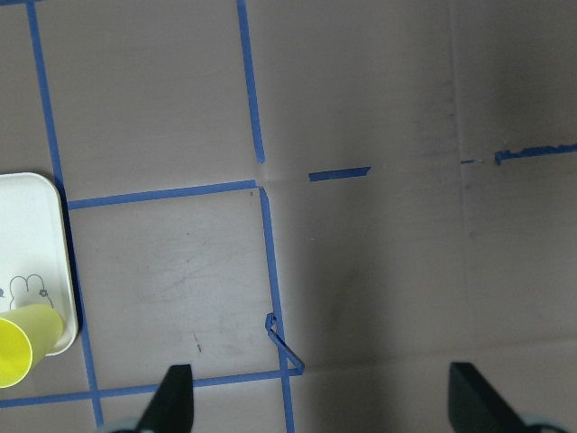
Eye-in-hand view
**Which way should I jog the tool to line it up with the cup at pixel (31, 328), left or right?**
left

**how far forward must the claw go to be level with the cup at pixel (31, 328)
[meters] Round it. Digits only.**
0.27

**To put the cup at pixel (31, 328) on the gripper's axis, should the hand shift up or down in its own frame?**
down

